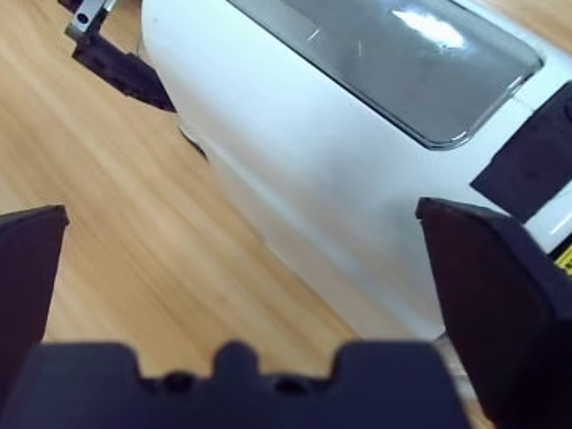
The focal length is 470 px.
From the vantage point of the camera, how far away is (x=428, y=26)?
0.168 metres

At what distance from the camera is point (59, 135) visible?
1.382 ft

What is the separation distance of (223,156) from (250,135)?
0.197 feet

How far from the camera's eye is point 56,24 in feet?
1.522

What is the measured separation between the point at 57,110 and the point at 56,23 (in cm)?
10.3

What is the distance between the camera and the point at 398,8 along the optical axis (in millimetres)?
171

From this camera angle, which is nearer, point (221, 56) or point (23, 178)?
point (221, 56)

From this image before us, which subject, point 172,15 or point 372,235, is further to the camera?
point 172,15

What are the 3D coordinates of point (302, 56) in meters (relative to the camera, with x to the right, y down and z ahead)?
(0.006, -0.057, 0.174)

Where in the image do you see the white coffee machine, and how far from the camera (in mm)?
(316, 132), 176 mm

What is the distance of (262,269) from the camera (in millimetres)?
367

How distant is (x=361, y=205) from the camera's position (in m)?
0.177

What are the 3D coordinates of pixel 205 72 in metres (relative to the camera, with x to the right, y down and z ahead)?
(-0.034, -0.061, 0.201)

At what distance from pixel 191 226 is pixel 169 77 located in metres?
0.176

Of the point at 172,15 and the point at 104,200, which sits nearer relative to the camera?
the point at 172,15

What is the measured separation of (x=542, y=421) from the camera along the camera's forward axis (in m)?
0.084

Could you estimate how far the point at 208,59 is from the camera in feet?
0.647
